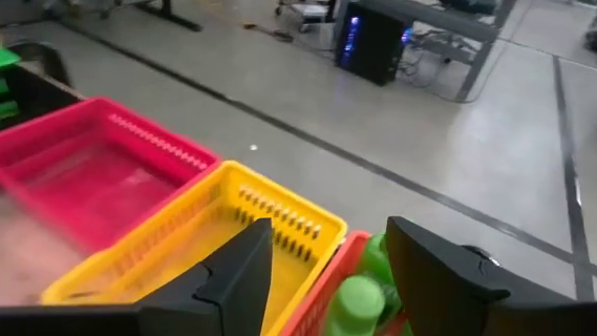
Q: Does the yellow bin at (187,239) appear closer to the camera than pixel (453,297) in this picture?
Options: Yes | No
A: No
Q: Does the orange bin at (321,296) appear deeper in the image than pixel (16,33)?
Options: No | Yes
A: No
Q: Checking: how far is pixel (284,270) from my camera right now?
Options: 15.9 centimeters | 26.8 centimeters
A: 26.8 centimeters
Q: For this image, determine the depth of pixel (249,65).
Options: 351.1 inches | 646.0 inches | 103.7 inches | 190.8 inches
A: 103.7 inches
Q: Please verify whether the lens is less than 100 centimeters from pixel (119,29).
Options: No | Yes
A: No
